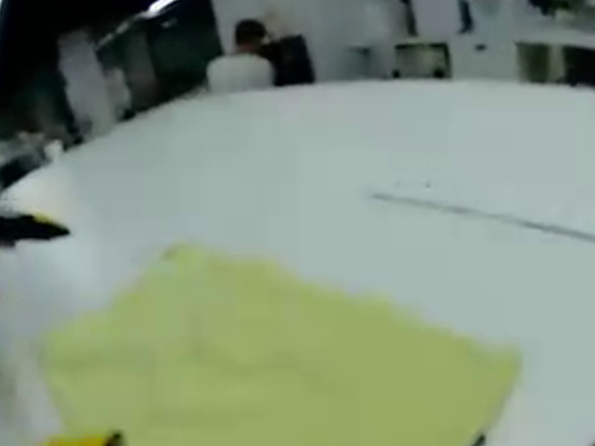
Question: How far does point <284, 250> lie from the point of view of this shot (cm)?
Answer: 40.0 cm

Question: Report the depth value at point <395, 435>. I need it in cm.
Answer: 19.0 cm

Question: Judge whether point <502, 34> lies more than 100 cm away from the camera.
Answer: yes

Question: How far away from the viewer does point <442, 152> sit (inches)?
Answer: 20.8 in

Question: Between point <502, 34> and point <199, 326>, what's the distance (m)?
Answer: 2.258 m

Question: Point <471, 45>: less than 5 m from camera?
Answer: yes

